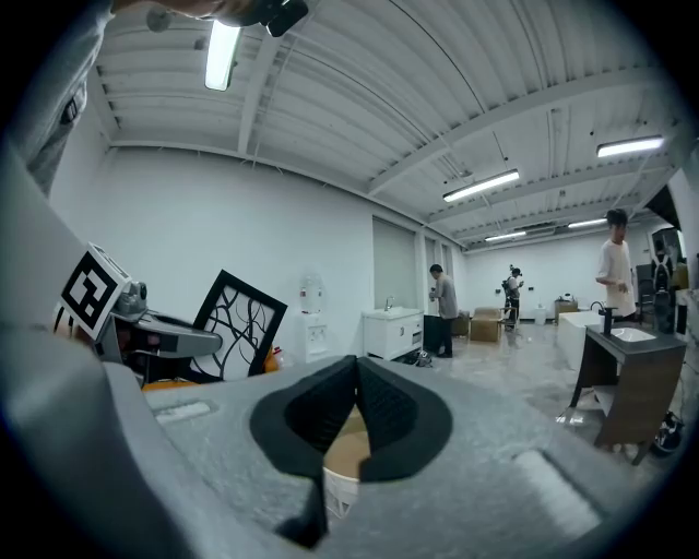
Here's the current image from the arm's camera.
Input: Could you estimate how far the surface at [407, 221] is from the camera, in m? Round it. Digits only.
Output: 3.59
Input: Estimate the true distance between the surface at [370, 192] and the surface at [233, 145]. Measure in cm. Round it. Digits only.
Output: 208
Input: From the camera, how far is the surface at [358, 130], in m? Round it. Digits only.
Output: 1.58
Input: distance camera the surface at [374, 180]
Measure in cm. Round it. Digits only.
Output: 248
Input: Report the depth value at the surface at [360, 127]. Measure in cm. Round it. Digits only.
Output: 153
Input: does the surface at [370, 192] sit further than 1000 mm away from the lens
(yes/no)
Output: yes
